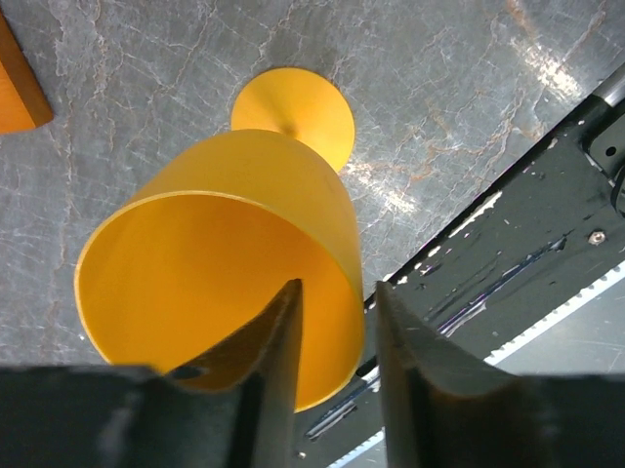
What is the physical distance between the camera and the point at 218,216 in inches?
6.99

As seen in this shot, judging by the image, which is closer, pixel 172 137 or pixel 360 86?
pixel 360 86

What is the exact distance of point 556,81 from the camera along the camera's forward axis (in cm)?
22.8

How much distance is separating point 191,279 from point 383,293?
0.077 m

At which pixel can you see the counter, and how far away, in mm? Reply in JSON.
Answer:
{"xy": [512, 58], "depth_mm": 224}

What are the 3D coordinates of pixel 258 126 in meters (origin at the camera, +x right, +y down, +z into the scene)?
(-0.032, -0.064, 0.256)

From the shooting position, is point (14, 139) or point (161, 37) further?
point (14, 139)

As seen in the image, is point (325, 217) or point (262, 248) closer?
point (325, 217)

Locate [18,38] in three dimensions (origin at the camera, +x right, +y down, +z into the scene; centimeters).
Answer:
(-16.0, -10.7, 24.3)

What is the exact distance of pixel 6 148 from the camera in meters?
0.281

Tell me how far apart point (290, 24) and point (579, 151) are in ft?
0.619

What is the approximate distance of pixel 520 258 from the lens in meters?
0.292

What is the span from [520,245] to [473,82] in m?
0.122

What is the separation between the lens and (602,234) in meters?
0.271

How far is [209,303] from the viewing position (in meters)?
0.164

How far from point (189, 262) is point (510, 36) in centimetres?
20.0

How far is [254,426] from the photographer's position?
0.058 metres

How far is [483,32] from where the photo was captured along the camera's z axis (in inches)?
8.59
